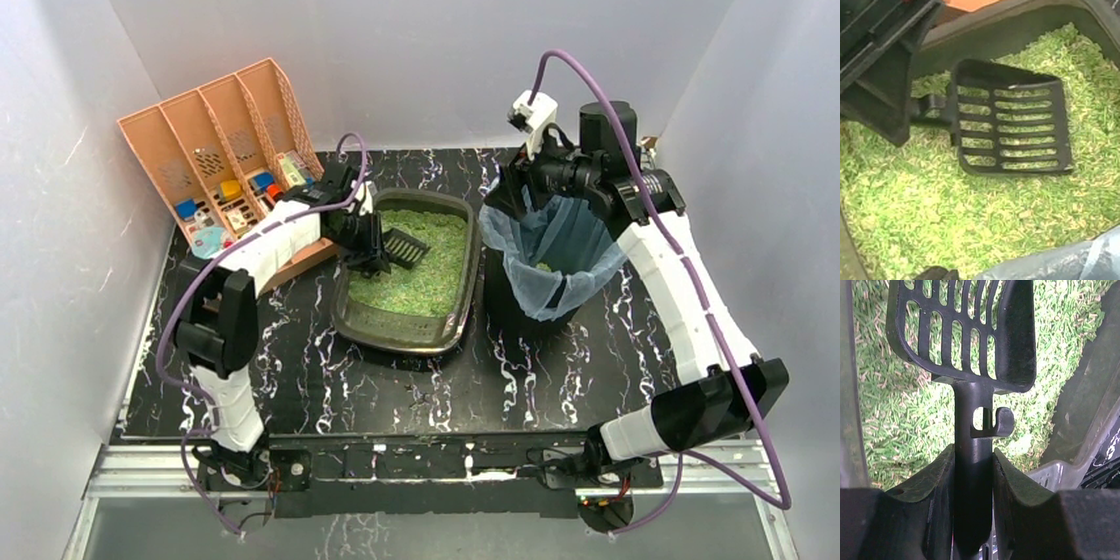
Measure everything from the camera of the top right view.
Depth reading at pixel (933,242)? 18.1in
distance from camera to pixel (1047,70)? 20.2in
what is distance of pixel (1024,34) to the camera 19.6in
